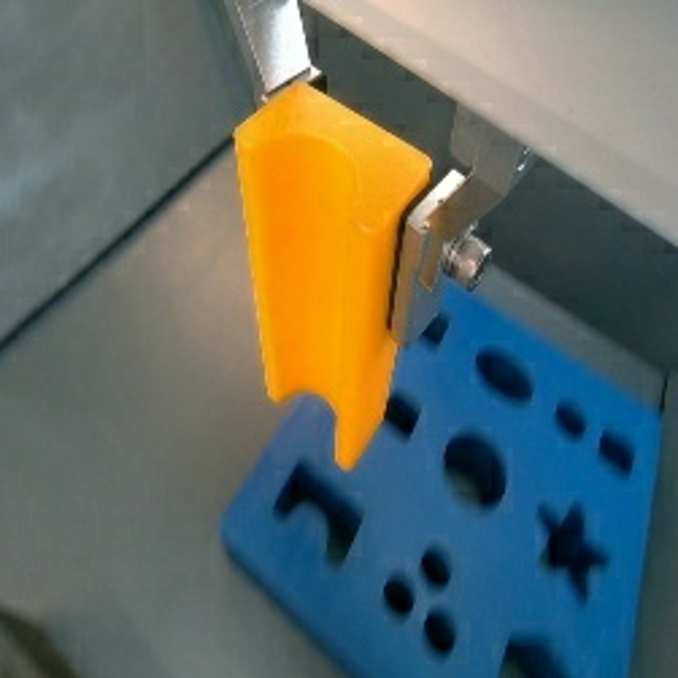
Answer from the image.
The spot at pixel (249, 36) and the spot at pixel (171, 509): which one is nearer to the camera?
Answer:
the spot at pixel (249, 36)
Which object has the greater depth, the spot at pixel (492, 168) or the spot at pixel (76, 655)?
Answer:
the spot at pixel (76, 655)
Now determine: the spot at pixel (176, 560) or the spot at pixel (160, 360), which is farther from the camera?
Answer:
the spot at pixel (160, 360)
